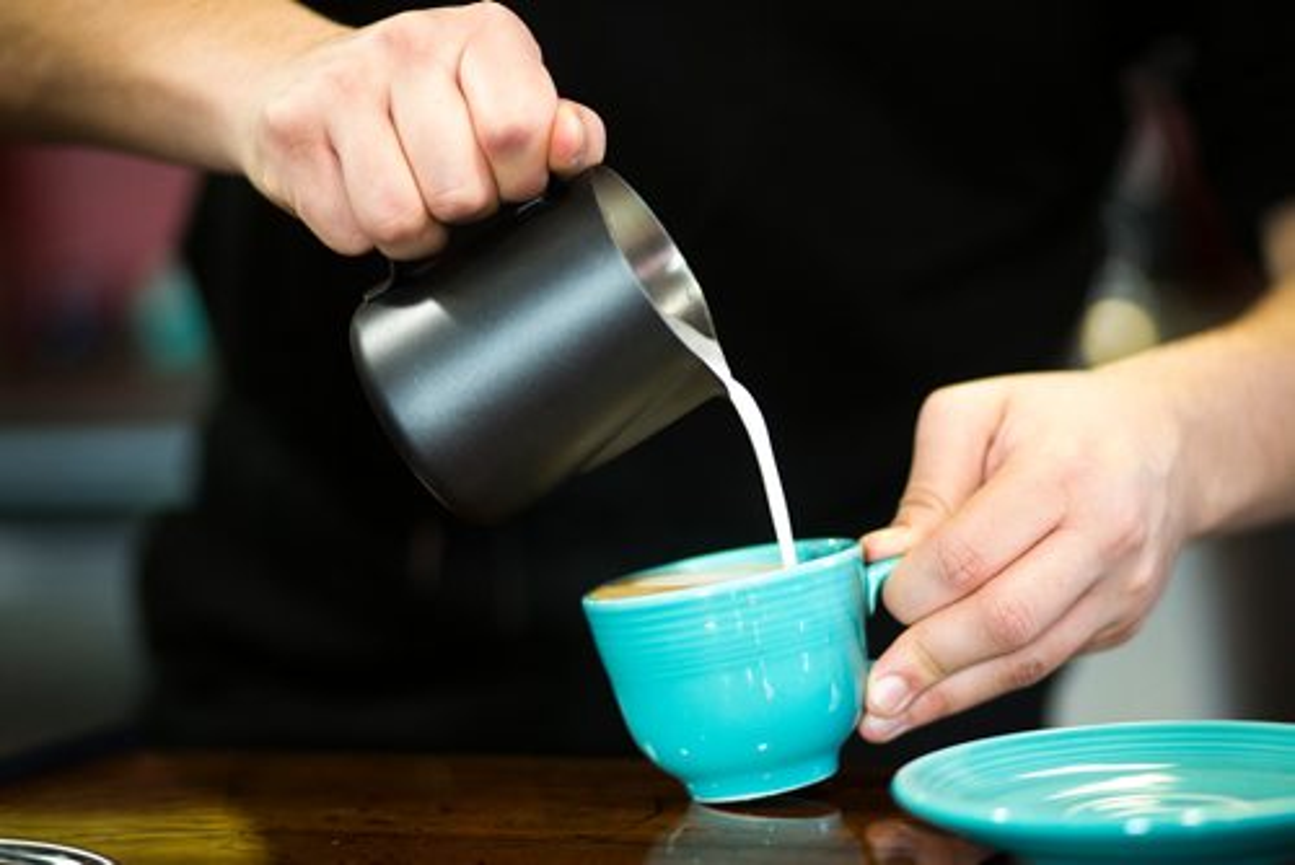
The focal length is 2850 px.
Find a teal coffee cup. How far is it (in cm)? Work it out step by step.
Location: (742, 664)
Opposite edges: (617, 695), (863, 630)
Span in the image = √((863 - 617)² + (695 - 630)²) = 254 px
Actual span ≈ 7.9 cm
Depth = focal length × actual span / span in the image = 2850 × 7.9 / 254 = 88.6 cm
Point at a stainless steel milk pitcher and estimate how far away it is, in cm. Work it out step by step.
Location: (534, 348)
Opposite edges: (392, 436), (682, 257)
Span in the image = √((682 - 392)² + (436 - 257)²) = 341 px
Actual span ≈ 10.5 cm
Depth = focal length × actual span / span in the image = 2850 × 10.5 / 341 = 87.8 cm
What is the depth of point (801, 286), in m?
1.157
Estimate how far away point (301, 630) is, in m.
1.203
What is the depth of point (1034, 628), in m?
0.903
